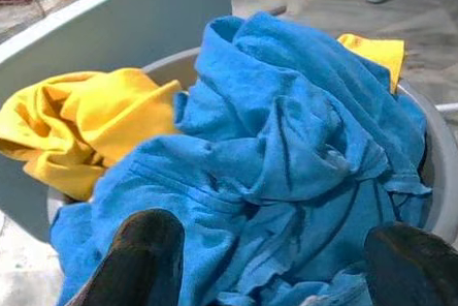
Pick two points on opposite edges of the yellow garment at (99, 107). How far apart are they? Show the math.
Actual size ≈ 12.3 cm
Opposite edges: (23, 167), (143, 74)
Size in pixels = √((143 - 23)² + (167 - 74)²) = 152 px
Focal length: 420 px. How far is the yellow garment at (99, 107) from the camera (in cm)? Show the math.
Depth = focal length × actual size / size in pixels = 420 × 12.3 / 152 = 34.0 cm
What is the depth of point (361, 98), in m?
0.315
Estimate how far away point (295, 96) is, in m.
0.276
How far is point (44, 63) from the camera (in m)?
0.386
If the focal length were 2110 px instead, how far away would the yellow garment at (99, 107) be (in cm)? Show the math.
Depth = focal length × actual size / size in pixels = 2110 × 12.3 / 152 = 170.7 cm
